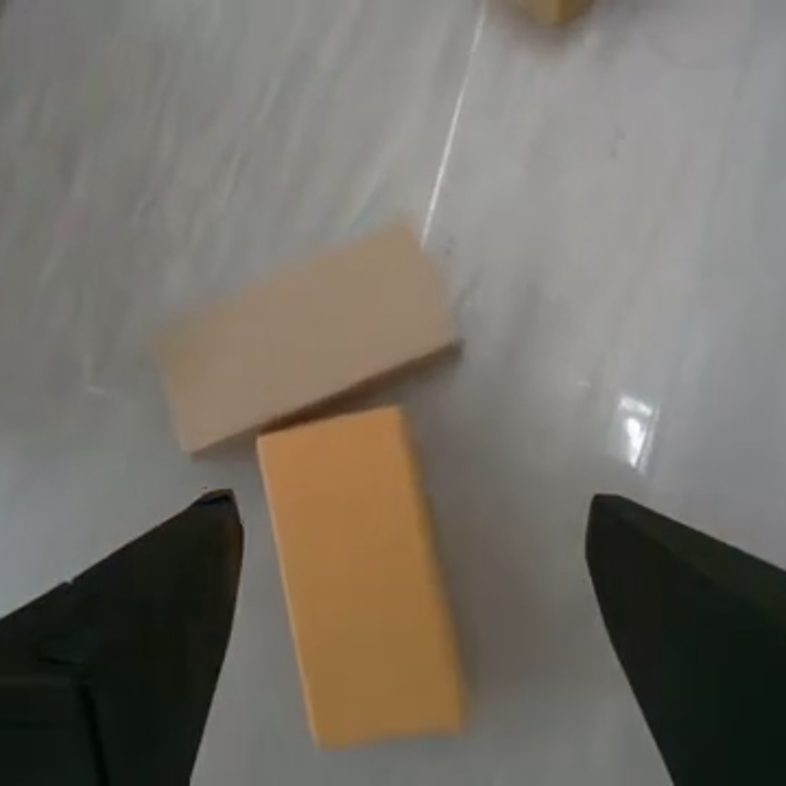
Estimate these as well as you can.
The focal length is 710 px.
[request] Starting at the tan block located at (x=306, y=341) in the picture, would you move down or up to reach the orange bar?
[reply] Down.
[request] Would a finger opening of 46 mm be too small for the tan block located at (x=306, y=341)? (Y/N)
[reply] N.
